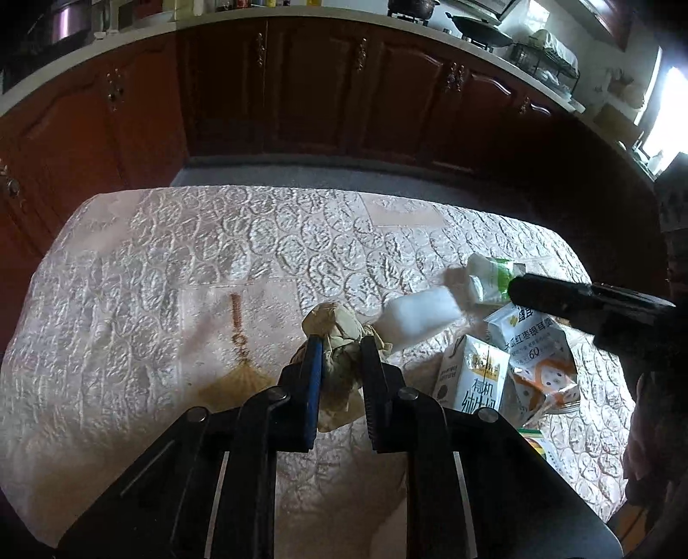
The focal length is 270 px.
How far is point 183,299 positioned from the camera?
19.5 cm

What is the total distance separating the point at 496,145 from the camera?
114.0 cm

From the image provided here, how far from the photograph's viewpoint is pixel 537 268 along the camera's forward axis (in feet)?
0.95

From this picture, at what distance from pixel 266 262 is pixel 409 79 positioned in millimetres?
1126

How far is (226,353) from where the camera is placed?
17.9 cm

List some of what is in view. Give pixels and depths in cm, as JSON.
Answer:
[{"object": "quilted table cover", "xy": [171, 267], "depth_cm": 20.9}]

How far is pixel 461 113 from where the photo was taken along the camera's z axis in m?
1.00

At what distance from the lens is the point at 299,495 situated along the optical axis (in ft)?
0.43

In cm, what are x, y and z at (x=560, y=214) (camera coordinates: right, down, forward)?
(130.7, -39.9, 113.6)

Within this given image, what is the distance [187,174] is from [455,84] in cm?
133.3

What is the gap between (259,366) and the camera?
17.8cm

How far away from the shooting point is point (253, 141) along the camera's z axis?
1.08 meters

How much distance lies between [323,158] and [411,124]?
461 mm

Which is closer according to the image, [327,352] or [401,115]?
[327,352]

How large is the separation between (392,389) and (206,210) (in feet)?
0.85

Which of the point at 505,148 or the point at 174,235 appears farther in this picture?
the point at 505,148

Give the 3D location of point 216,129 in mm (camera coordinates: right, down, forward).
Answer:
(-576, -705, 986)

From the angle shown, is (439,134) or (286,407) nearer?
(286,407)
